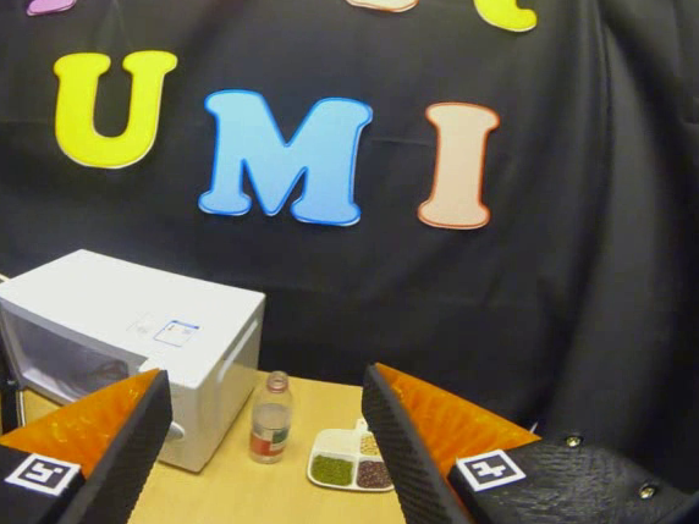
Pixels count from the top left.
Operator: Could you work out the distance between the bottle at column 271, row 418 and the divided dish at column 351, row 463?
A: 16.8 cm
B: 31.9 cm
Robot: A
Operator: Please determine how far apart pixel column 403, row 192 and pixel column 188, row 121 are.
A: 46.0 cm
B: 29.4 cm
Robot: A
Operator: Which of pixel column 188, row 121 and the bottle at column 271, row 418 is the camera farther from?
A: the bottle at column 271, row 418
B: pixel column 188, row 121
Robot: B
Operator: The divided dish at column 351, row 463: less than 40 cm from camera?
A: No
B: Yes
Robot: A
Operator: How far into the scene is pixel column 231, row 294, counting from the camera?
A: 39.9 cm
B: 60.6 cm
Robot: B
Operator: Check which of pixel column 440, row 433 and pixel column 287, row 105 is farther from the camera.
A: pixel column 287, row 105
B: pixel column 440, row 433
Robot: A
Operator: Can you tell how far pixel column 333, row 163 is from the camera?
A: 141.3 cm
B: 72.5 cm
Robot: B
